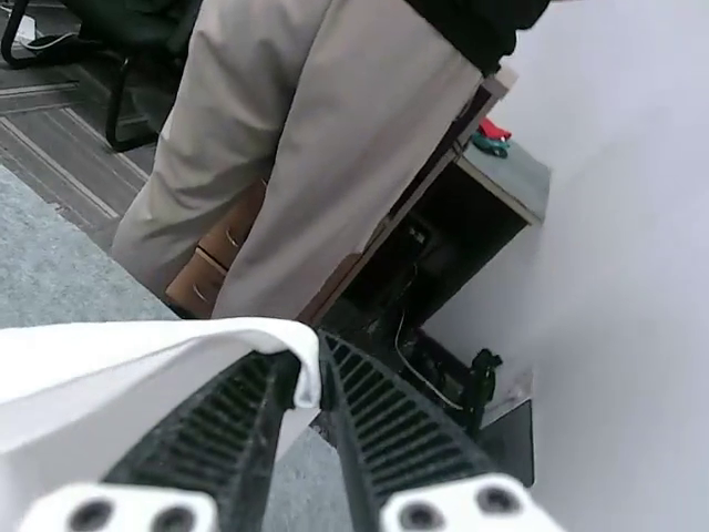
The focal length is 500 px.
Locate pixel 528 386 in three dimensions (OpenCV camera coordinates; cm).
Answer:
(44.5, 31.3, 124.7)

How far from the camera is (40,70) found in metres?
1.59

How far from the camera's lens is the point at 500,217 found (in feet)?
4.16

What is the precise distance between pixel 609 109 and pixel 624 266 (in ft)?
1.33

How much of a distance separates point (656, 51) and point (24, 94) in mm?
1704

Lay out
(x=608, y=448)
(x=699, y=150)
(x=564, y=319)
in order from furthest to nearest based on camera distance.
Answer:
1. (x=564, y=319)
2. (x=699, y=150)
3. (x=608, y=448)

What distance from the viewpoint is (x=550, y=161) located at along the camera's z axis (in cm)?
134.4

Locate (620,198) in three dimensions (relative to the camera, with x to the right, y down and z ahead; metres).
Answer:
(0.627, -0.139, 1.165)

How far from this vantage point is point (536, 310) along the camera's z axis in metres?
1.30

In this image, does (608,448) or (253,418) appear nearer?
(253,418)

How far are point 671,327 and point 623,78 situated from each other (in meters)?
0.63

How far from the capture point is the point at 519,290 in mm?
1345

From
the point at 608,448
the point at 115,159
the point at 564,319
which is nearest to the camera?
the point at 608,448

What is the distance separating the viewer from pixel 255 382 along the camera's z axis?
0.10 metres

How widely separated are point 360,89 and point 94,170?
111.9cm

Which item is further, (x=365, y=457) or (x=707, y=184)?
(x=707, y=184)

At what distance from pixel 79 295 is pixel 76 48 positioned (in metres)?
1.65

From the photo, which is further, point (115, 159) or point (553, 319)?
point (115, 159)

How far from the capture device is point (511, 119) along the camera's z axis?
1376mm

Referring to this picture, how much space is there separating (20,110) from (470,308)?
1.41m

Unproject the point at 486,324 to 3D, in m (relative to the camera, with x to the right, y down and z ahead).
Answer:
(0.389, 0.183, 1.418)

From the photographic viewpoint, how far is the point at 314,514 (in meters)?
0.39

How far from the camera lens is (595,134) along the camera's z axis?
125.6 cm
